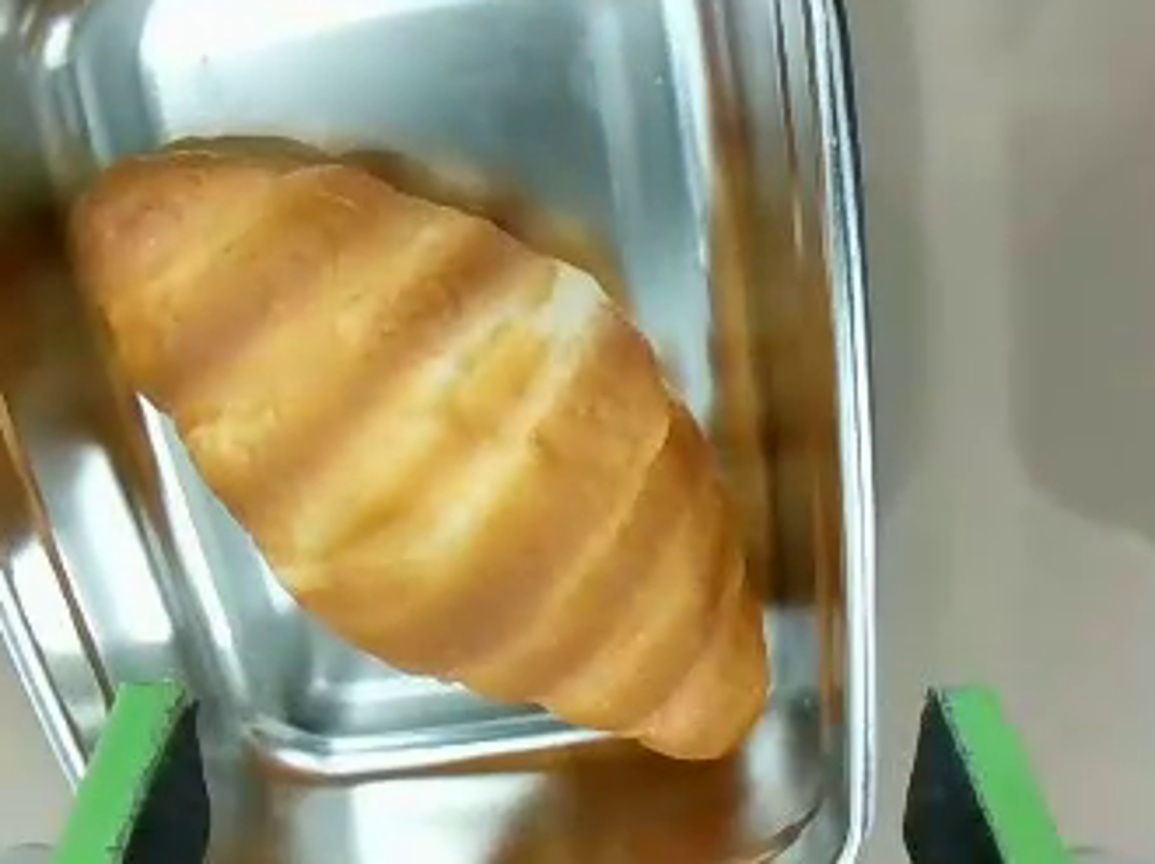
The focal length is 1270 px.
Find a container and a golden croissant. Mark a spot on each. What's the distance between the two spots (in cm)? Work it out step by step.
Container: at (558, 8), depth: about 19.4 cm
Golden croissant: at (456, 452), depth: about 17.7 cm
Gap in the image plane: about 7.0 cm
Depth gap = 19.4 - 17.7 = 1.7 cm
Distance = sqrt(gap in the image plane^2 + depth gap^2) = sqrt(7.0^2 + 1.7^2) = 7.2 cm
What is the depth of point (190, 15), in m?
0.194
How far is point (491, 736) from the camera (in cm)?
24.9
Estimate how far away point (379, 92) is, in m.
0.200
